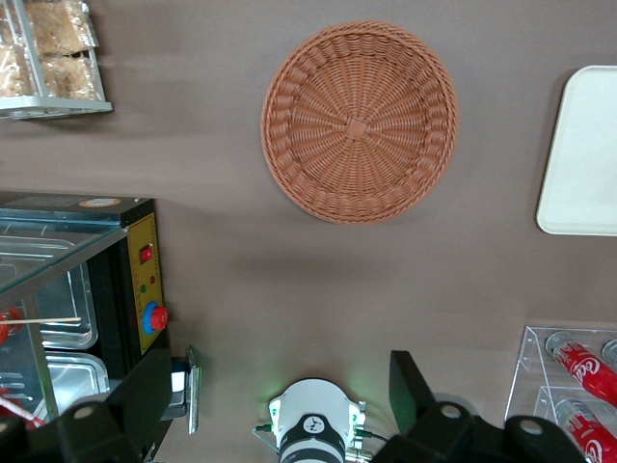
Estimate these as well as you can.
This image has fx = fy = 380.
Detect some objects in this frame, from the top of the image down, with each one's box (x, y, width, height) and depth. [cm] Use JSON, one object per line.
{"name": "clear plastic food bag", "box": [24, 0, 73, 55], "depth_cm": 55.0}
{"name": "round wicker basket", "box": [261, 21, 197, 203], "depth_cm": 59.7}
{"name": "clear plastic food bag", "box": [41, 56, 61, 45], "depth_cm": 56.7}
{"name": "white rectangular tray", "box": [537, 66, 80, 170], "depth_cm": 62.8}
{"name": "metal tray", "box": [0, 228, 98, 122], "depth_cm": 59.5}
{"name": "clear acrylic bin", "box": [505, 327, 112, 108], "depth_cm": 74.3}
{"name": "red cola bottle", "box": [546, 332, 71, 75], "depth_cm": 60.3}
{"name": "metal tray", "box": [46, 351, 63, 63], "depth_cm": 63.3}
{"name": "red cola bottle", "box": [555, 399, 62, 64], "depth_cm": 61.2}

